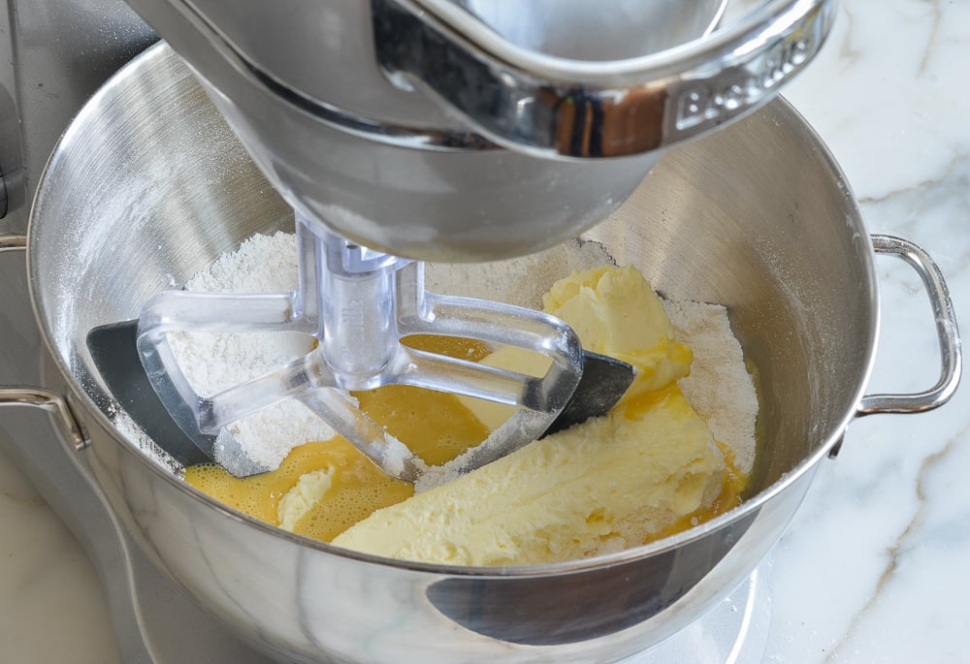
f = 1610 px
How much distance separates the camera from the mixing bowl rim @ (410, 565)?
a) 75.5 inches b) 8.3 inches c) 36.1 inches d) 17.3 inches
d
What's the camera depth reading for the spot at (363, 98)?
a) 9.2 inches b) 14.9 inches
b
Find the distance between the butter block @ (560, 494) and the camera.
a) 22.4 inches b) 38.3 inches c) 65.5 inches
a
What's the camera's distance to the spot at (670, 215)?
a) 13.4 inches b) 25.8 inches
b
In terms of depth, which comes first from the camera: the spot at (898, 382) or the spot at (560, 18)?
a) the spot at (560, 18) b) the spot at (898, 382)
a
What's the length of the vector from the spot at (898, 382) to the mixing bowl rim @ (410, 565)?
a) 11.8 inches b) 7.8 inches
a
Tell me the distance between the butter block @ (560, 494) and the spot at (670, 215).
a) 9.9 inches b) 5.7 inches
b
